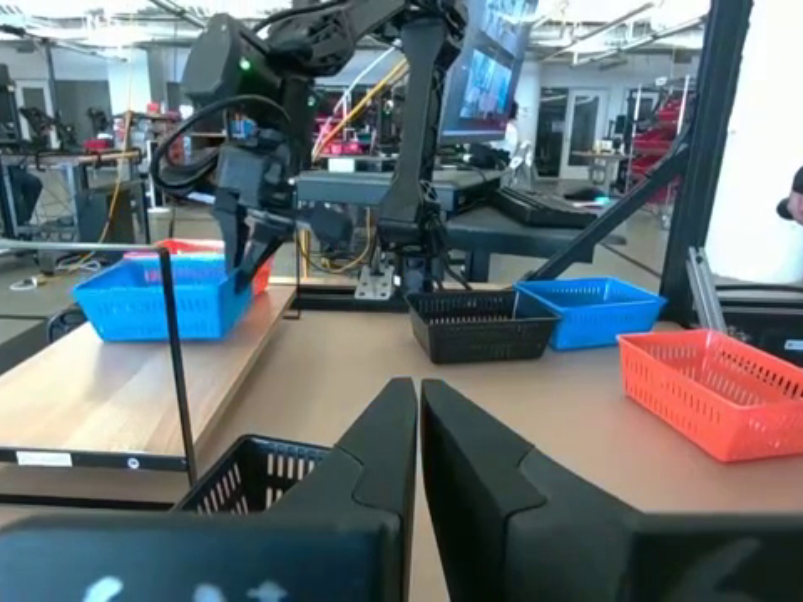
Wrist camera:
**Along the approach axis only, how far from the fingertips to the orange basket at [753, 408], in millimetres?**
279 mm

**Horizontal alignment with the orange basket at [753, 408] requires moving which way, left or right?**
right

